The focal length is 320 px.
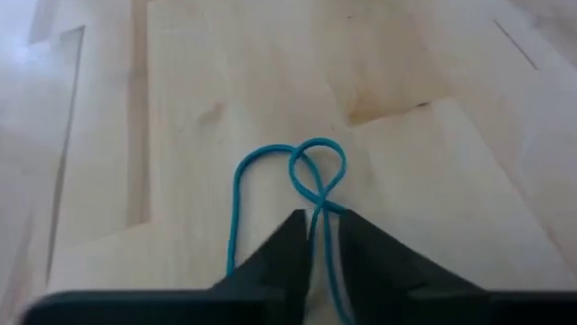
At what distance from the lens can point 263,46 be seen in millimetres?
160

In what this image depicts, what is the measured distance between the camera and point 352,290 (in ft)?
0.29

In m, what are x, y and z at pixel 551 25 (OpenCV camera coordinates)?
(0.109, -0.057, 0.130)

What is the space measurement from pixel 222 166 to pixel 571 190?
4.82 inches

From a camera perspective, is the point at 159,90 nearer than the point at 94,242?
No

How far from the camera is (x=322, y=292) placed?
101mm

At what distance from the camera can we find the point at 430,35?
0.14 meters

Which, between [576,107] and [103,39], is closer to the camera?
[576,107]

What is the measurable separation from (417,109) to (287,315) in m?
0.10

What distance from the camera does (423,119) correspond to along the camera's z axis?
0.400ft

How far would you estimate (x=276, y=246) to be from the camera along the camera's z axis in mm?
77

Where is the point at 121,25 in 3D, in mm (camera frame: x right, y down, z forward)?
(-102, -84, 196)

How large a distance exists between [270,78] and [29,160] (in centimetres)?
12.6

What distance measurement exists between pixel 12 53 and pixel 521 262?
289 millimetres

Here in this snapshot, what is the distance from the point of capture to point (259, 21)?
17.0 centimetres

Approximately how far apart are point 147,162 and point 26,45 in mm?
147

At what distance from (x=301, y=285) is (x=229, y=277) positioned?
19 millimetres

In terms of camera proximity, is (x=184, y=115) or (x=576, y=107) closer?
(x=576, y=107)

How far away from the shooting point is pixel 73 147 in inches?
6.13

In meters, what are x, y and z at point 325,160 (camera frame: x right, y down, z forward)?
(0.014, -0.001, 0.123)

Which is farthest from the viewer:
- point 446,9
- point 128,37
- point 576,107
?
point 128,37

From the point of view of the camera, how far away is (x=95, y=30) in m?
0.20

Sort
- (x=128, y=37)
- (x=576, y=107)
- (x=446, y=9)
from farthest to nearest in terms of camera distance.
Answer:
(x=128, y=37) → (x=446, y=9) → (x=576, y=107)
